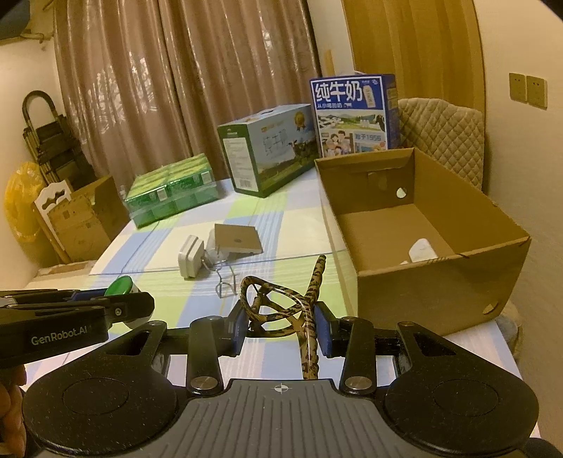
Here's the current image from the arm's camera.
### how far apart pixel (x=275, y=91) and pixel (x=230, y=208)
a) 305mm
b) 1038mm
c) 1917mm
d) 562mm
b)

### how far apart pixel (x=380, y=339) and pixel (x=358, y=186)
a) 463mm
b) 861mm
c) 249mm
a)

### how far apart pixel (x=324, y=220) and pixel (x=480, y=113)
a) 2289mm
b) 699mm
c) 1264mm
b)

